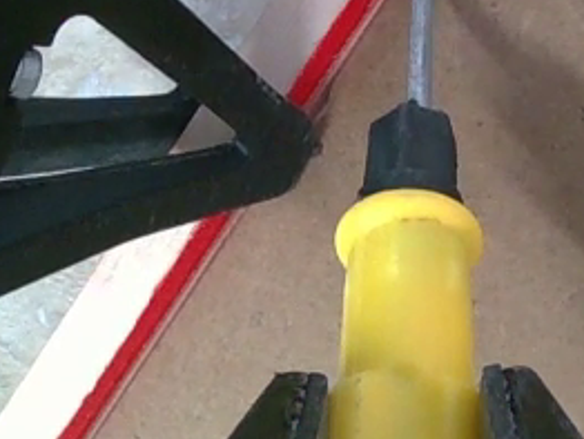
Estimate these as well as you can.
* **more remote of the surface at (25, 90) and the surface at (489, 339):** surface at (489, 339)
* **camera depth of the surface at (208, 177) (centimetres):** 14.9
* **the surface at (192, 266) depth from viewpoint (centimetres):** 17.7
